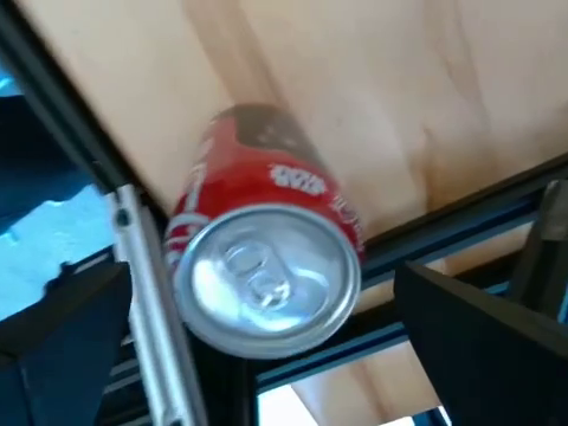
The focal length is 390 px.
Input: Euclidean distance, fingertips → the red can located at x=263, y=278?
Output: About 4 mm.
